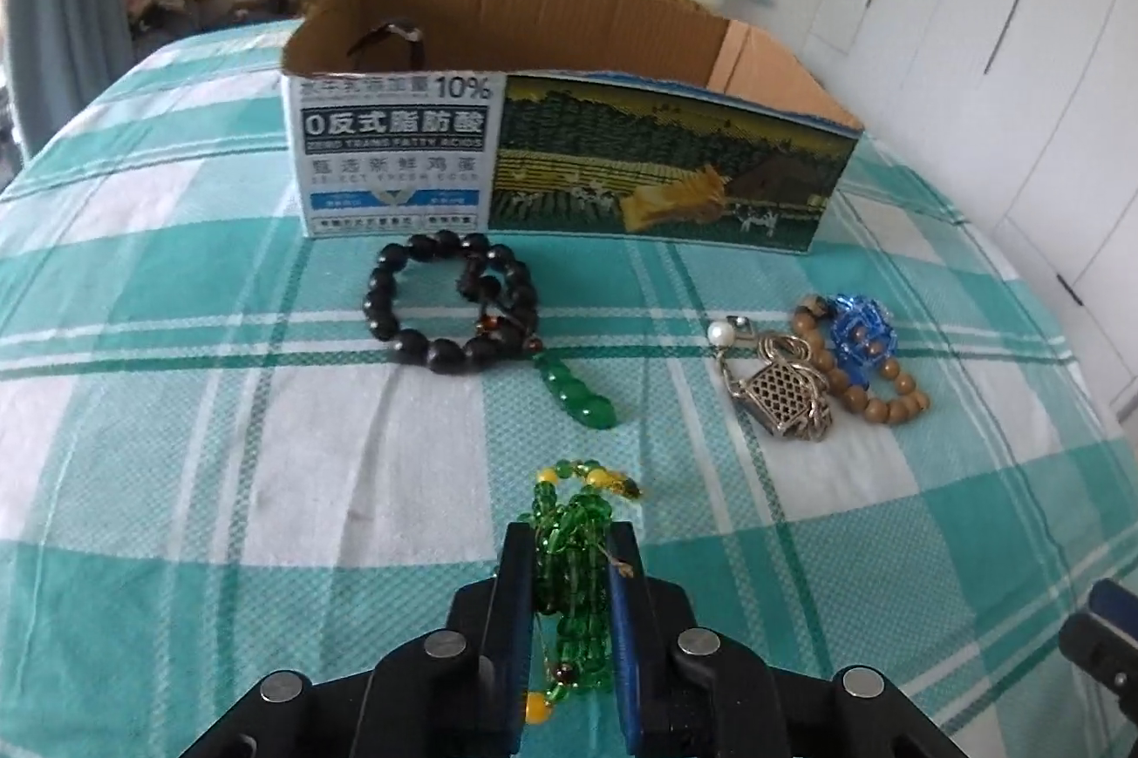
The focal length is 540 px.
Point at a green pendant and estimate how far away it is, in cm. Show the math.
Position in the image: (577, 392)
Opposite edges: (532, 360), (613, 428)
Span in pixels = √((613 - 532)² + (428 - 360)²) = 106 px
Actual span ≈ 3.8 cm
Distance from the camera = focal length · actual span / span in pixels = 540 · 3.8 / 106 = 19.4 cm
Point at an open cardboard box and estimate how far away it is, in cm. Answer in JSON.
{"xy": [570, 156], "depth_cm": 21.4}
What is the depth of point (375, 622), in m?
0.13
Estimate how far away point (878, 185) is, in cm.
40.1
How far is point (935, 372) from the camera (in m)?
0.24
